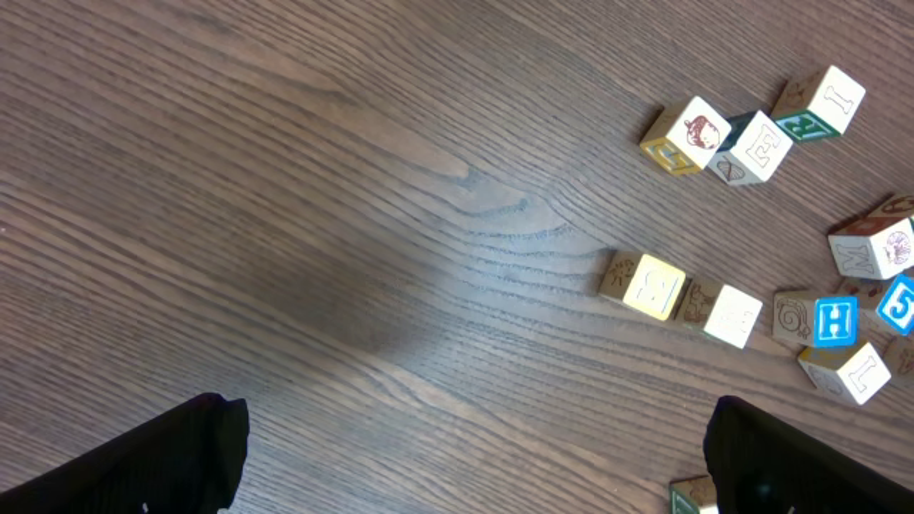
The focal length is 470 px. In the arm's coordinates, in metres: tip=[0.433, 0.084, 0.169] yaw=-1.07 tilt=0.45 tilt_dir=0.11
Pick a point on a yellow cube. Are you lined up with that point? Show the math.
Yellow cube: pixel (643, 283)
Going straight down, the gripper lands at: (401, 302)
Gap right in the image ≈ 0.133 m
Gap up in the image ≈ 0.014 m
Image right, in the arm's axes = (cos(yaw), sin(yaw)) = (cos(-1.07), sin(-1.07)) = (0.480, -0.877)
Image up, in the arm's axes = (-sin(yaw), cos(yaw)) = (0.877, 0.480)
Move = gap right × image right + gap up × image up = 0.133 × (0.480, -0.877) + 0.014 × (0.877, 0.480) = (0.076, -0.110) m
Goal = tip + move = (0.433, 0.084) + (0.076, -0.110) = (0.509, -0.026) m
Length of the move = √(0.076² + (-0.110)²) = 0.134 m
Lined up (within 0.02 m)? 0.134 ≥ 0.02, so no
